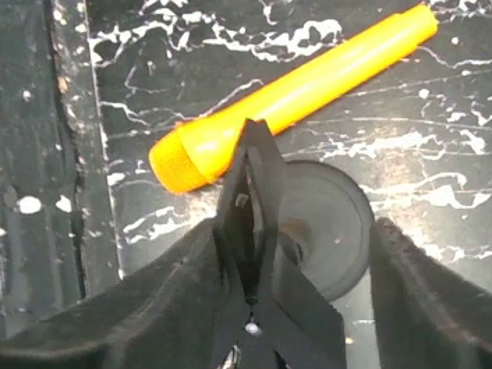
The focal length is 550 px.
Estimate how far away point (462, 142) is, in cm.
41.9
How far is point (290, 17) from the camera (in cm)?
43.7
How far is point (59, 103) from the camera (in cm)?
44.6
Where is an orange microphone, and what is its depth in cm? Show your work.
Pixel: (194, 153)
Opposite edges: (156, 173), (435, 30)
Size in pixels = sqrt((435 - 156)**2 + (173 - 30)**2) = 314 px
True size ~ 23.1 cm
Depth = focal length * true size / size in pixels = 550 * 23.1 / 314 = 40.5 cm
